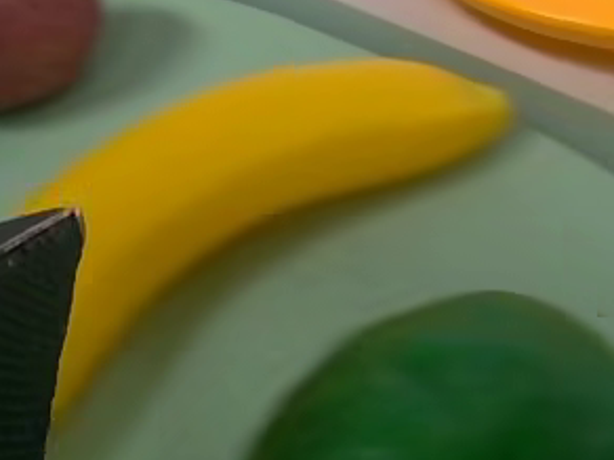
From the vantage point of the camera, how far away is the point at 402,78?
0.19 m

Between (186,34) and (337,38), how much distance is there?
5.0 cm

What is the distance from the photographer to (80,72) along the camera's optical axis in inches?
9.72

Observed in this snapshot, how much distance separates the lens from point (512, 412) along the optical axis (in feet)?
0.36

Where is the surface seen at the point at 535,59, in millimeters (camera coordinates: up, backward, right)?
(48, -235, 65)

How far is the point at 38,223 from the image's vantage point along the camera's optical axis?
0.09 m

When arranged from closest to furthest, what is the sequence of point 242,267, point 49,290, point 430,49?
1. point 49,290
2. point 242,267
3. point 430,49

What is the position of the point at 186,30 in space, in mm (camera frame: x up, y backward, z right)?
(65, -267, -39)

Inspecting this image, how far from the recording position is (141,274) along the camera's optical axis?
0.557 ft

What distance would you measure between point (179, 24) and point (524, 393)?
7.64 inches

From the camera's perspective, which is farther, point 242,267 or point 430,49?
point 430,49

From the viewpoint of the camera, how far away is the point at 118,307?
6.58 inches

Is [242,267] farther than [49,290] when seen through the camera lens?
Yes

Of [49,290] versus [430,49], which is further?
[430,49]

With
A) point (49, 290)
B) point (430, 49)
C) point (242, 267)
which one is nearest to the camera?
point (49, 290)

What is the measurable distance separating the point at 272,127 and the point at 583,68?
0.10 meters

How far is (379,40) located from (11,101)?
110mm

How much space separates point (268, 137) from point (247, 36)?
0.09 metres

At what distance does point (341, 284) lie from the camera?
0.18 meters

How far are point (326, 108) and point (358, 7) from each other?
3.58 inches

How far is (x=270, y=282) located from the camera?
189mm

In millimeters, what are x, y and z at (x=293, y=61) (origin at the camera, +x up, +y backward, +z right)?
(50, -246, -4)

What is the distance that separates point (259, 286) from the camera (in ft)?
0.62
